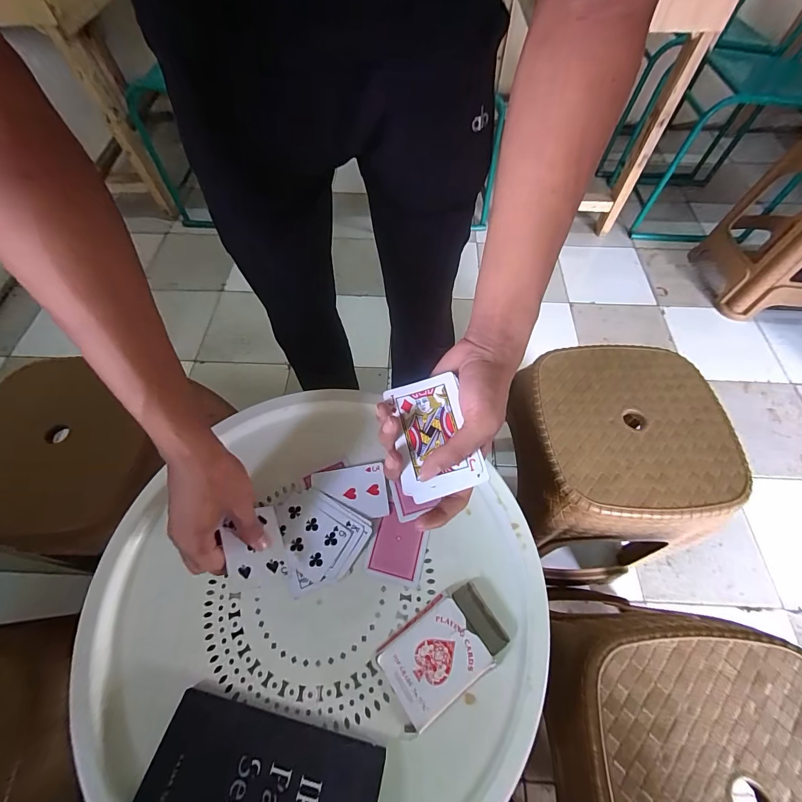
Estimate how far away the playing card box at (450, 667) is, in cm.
35.1
